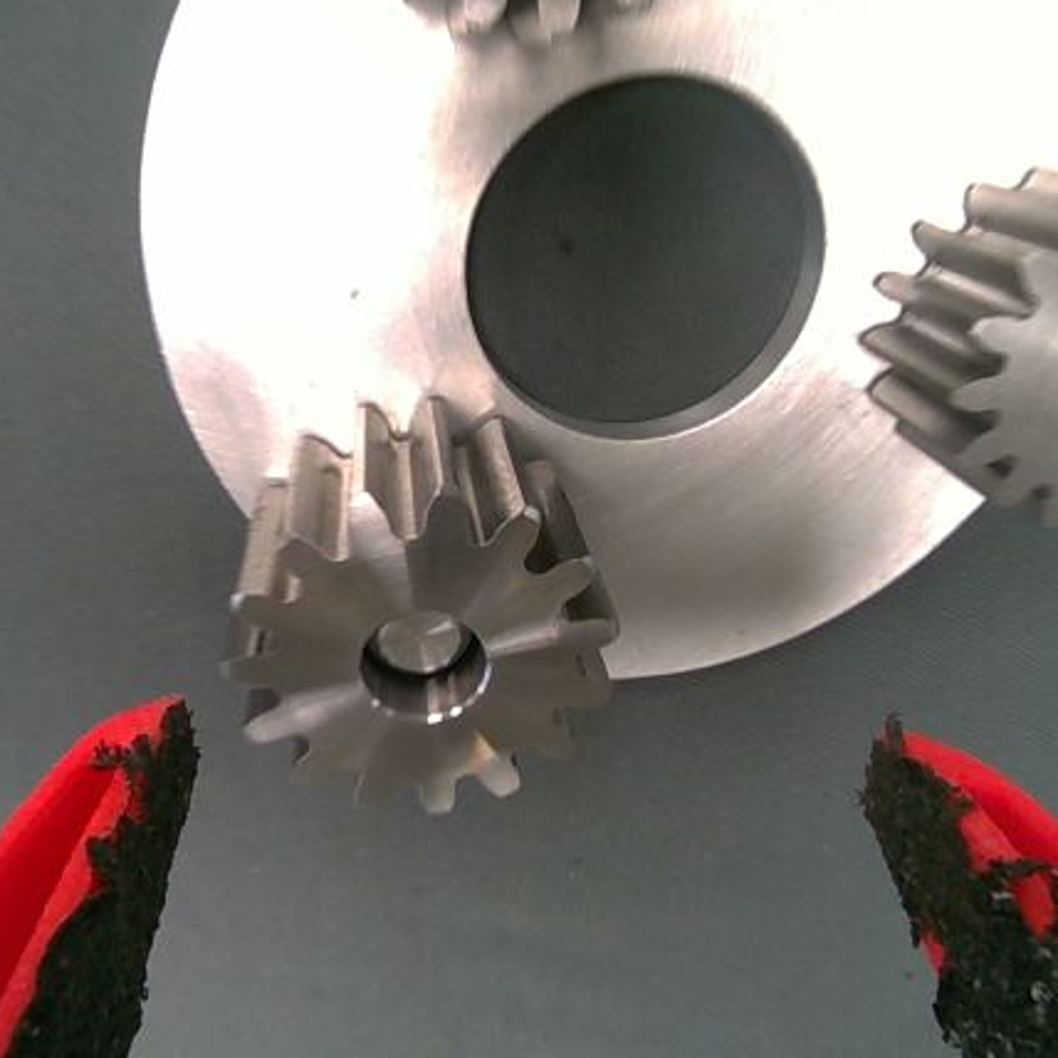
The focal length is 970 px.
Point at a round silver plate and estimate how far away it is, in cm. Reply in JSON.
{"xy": [930, 53], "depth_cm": 12.6}
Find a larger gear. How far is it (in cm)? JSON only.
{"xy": [423, 619], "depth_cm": 12.6}
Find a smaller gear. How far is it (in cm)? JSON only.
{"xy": [1051, 347], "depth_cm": 11.8}
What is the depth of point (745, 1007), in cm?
22.1
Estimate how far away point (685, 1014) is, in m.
0.22
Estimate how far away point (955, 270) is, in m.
0.13
